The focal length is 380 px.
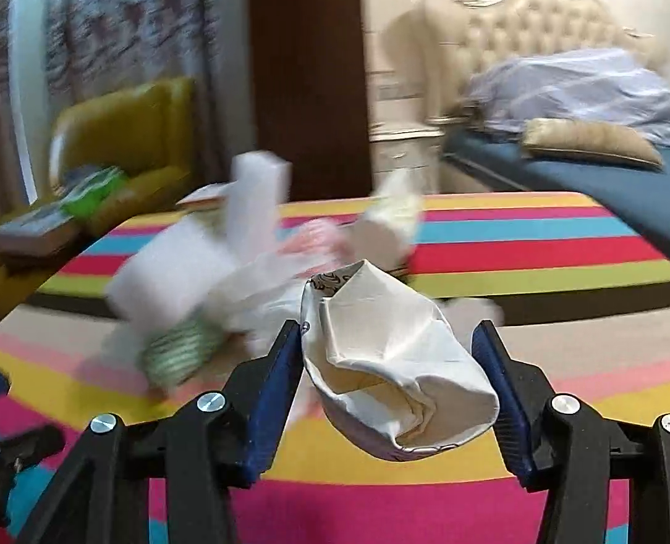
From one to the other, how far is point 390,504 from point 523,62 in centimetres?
183.1

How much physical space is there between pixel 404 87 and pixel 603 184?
1309 mm

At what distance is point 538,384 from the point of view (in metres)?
0.079

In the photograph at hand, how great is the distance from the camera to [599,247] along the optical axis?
34.8cm

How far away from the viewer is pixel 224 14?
1345mm

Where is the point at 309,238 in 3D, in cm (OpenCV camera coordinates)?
(-2.0, -2.6, 29.6)

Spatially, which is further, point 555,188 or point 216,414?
point 555,188

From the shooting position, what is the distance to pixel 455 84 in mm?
1769

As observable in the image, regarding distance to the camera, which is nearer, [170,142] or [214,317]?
[214,317]

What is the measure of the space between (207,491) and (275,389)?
3.7cm

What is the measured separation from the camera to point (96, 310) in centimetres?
36.4

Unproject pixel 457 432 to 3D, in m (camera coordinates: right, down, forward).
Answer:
(0.028, 0.040, 0.084)

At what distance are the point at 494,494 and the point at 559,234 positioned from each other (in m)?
0.335

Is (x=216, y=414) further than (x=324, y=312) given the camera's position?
No

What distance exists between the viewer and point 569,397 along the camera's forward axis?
70 millimetres

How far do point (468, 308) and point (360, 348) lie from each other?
0.504 feet

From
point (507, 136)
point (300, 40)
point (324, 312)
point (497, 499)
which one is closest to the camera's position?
point (324, 312)

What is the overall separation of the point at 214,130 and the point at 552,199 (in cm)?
166.6

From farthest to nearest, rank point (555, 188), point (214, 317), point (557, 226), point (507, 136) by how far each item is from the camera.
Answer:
1. point (507, 136)
2. point (555, 188)
3. point (557, 226)
4. point (214, 317)

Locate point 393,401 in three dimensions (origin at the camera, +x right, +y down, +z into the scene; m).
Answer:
(0.013, 0.031, 0.088)

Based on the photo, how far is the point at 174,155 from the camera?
153.5 centimetres

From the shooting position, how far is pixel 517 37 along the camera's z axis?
165.3 centimetres

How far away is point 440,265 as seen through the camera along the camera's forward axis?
0.368 metres
